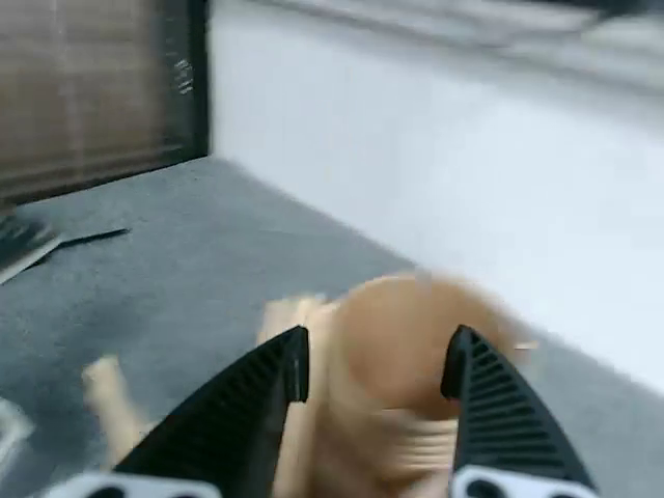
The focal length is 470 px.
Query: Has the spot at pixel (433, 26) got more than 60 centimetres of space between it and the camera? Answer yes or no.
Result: no
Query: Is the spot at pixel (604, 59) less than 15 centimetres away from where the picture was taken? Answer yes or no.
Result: no
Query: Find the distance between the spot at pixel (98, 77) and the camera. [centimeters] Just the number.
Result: 60.2
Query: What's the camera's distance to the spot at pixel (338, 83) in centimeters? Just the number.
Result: 53.0
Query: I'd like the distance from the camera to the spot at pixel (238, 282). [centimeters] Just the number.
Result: 46.6
